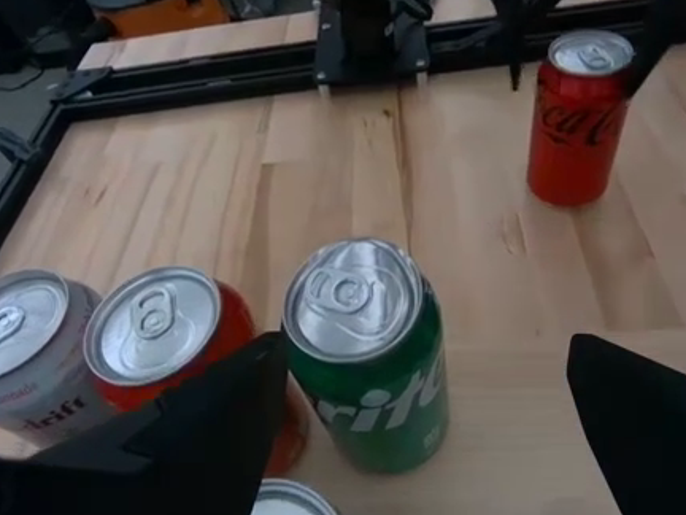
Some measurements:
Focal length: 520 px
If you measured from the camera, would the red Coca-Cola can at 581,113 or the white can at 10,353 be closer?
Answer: the white can
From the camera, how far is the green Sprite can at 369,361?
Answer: ~0.178 m
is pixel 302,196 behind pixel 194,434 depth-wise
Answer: yes
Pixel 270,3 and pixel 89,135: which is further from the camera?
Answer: pixel 270,3
